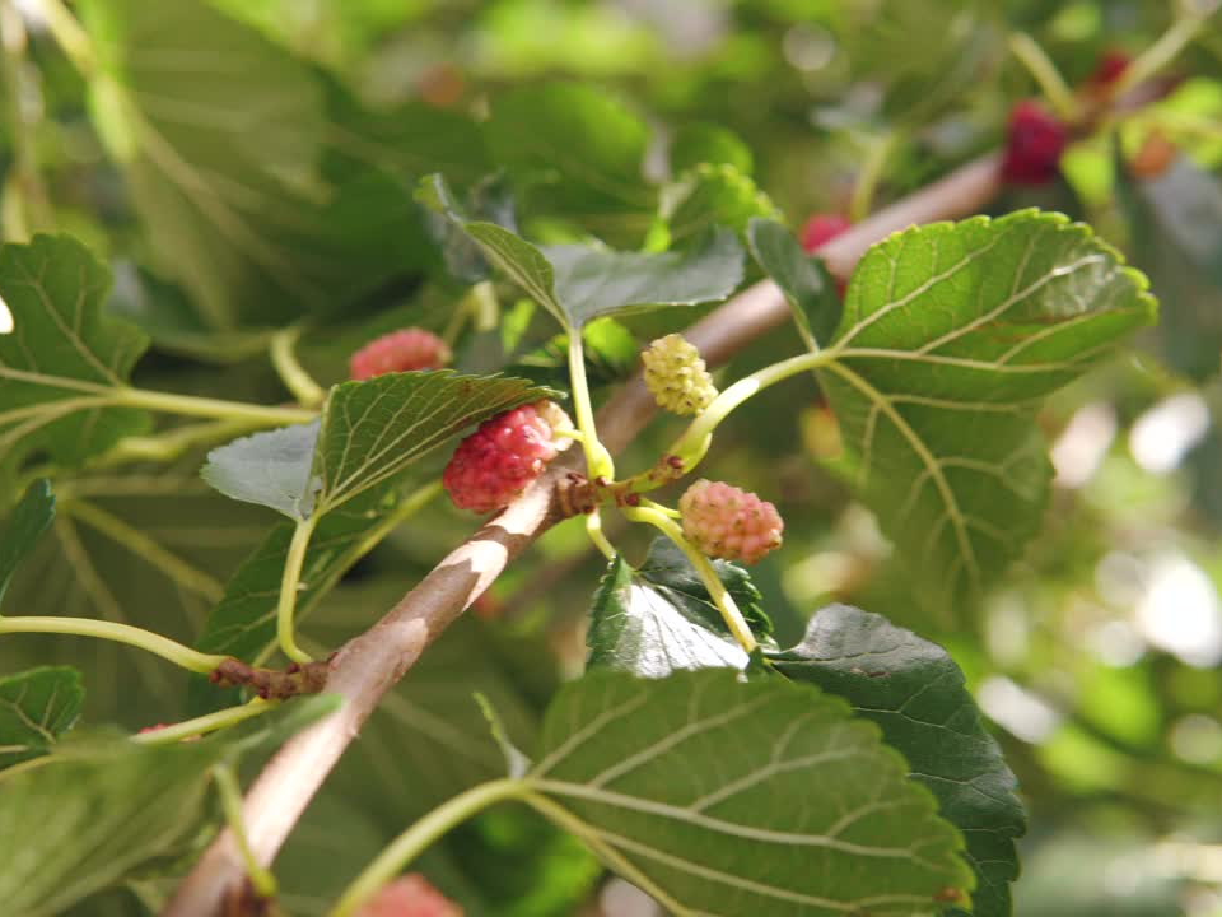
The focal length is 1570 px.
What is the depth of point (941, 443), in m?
0.213
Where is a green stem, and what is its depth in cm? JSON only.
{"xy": [106, 633], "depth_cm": 16.9}
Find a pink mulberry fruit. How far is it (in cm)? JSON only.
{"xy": [505, 456], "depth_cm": 17.5}
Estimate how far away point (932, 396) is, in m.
0.205
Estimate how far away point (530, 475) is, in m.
0.175
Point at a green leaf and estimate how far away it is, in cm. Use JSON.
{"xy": [968, 381], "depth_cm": 20.2}
